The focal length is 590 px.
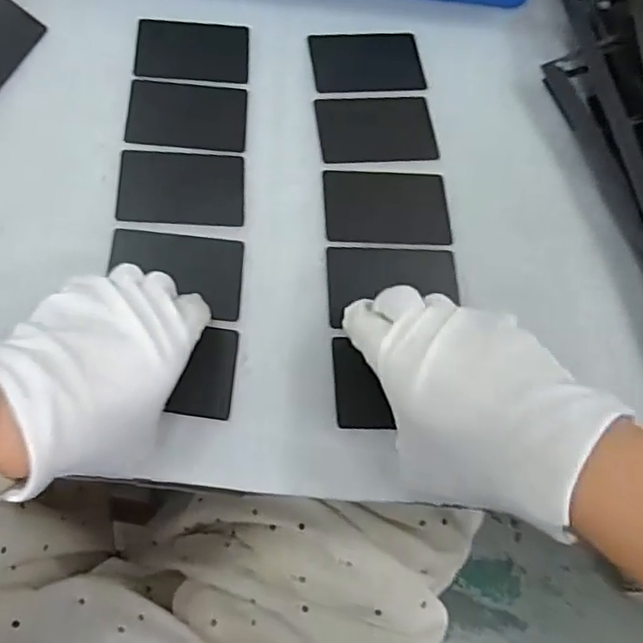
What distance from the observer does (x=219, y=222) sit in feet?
1.245

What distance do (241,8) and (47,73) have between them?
15.7 centimetres

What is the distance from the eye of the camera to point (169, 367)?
290 millimetres

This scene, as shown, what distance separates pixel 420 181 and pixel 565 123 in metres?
0.109

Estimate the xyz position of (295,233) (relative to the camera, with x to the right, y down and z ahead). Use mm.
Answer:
(-19, -59, 387)

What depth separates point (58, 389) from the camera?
240 mm

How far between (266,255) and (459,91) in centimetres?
19.8

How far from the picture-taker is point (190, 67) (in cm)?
40.0

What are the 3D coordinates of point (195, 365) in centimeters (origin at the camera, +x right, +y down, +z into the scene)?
(-7.6, 2.5, 34.8)

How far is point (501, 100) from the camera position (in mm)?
441

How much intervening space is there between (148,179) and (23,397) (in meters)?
0.191

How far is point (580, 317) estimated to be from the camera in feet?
1.335

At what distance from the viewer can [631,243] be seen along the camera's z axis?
16.29 inches

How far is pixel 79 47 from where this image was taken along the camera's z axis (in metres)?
0.382

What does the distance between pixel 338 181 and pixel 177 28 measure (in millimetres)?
169

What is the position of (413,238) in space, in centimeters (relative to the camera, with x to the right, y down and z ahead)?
(5.9, -5.8, 41.0)

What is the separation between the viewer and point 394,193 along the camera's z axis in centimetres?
41.5

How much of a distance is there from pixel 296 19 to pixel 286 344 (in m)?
0.253

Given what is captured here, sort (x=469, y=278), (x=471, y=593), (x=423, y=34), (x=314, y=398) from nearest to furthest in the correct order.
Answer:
(x=314, y=398), (x=469, y=278), (x=423, y=34), (x=471, y=593)

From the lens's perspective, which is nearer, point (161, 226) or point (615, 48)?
point (161, 226)

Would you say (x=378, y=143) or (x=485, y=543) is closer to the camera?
(x=378, y=143)

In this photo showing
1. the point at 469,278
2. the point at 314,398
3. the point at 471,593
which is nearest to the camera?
the point at 314,398

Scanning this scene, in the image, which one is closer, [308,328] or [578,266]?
[308,328]
